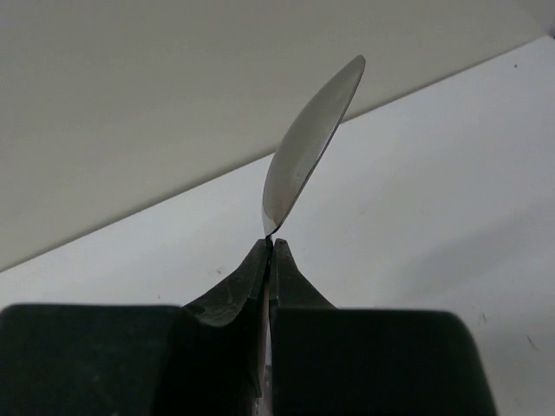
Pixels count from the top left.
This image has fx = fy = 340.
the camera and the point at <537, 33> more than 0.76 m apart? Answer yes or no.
No
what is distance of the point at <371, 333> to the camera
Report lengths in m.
0.032 m
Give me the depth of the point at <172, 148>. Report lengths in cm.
42.4 cm
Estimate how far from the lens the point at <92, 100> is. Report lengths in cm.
34.3 cm
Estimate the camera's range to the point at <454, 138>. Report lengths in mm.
415 mm
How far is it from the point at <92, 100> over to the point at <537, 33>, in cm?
56.5 cm
